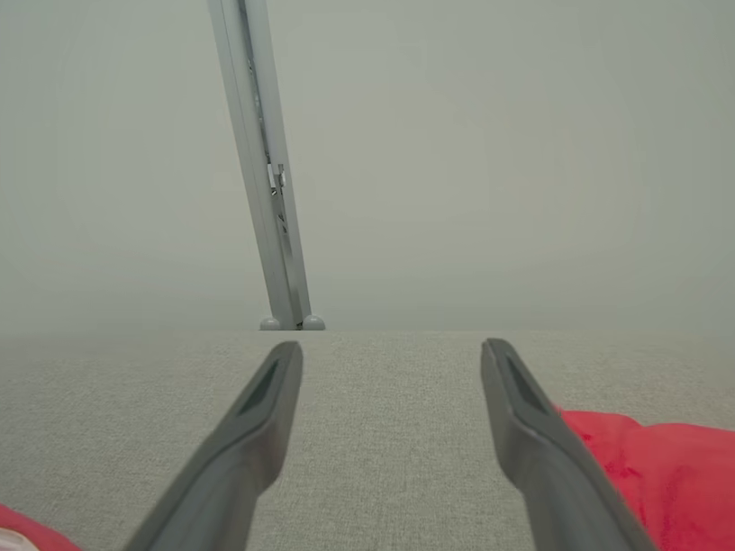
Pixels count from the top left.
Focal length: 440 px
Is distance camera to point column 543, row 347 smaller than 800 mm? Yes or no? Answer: yes
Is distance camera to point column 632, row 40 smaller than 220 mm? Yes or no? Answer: no
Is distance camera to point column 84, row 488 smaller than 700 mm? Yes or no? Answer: yes
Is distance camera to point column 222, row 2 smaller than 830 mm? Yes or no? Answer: yes
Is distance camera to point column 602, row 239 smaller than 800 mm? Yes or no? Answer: yes
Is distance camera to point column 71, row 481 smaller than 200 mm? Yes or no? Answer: no
